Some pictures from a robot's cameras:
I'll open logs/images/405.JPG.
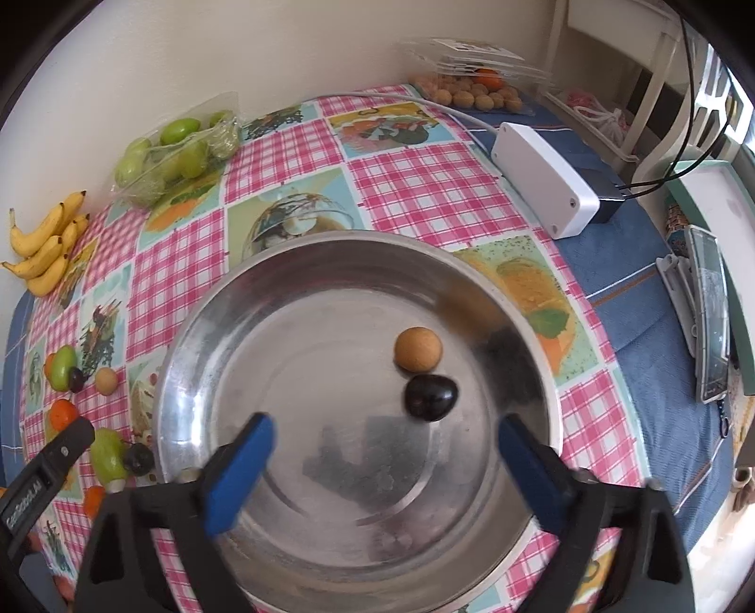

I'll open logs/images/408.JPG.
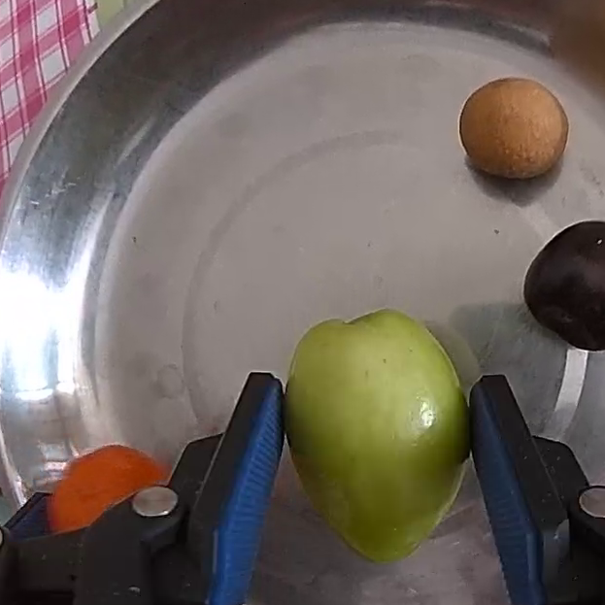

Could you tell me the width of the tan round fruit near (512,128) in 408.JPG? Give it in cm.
Around 2.8 centimetres, I'd say.
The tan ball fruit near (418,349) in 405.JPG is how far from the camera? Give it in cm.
It's about 15.6 centimetres away.
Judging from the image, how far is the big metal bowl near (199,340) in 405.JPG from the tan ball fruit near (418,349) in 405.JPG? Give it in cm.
Just about 13.8 centimetres.
